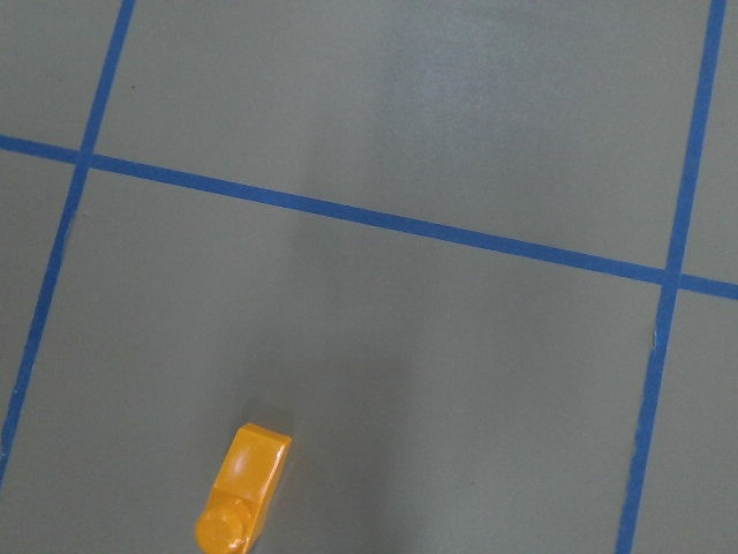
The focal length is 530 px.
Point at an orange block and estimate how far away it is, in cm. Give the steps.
Pixel: (228, 525)
Endpoints: (216, 481), (267, 504)
Apparent size = √((267 - 216)² + (504 - 481)²) = 56 px
Actual size ≈ 3.3 cm
Distance from the camera = focal length · actual size / apparent size = 530 · 3.3 / 56 = 31.2 cm
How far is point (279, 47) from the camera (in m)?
0.370
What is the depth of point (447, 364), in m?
0.344
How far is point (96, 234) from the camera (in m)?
0.364
